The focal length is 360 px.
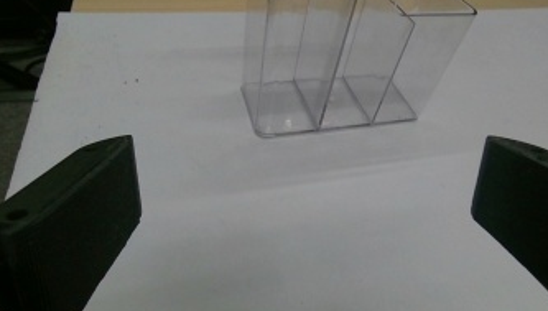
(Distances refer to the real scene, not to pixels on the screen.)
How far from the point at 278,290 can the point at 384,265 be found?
56 mm

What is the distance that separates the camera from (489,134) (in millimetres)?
260

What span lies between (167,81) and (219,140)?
72 mm

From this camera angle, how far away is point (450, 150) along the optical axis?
244mm

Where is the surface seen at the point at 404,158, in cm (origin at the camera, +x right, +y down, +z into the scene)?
(8.7, 0.2, 23.6)

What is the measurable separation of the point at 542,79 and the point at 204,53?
0.998 feet

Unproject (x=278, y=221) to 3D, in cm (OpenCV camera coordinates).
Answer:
(0.3, 3.6, 19.6)

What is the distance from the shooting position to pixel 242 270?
176mm

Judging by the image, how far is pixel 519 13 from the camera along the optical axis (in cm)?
40.6

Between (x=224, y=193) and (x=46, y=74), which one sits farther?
(x=46, y=74)

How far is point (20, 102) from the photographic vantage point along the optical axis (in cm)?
110.4

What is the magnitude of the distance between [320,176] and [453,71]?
18.2 centimetres

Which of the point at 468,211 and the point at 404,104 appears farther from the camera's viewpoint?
the point at 404,104

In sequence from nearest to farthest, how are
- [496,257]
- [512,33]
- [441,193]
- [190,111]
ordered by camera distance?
[496,257] < [441,193] < [190,111] < [512,33]

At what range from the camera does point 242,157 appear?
22.3 centimetres

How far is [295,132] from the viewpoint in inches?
9.54

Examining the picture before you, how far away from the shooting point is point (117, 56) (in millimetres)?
279

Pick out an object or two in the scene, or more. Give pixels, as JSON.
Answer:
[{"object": "organizer", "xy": [349, 41]}]
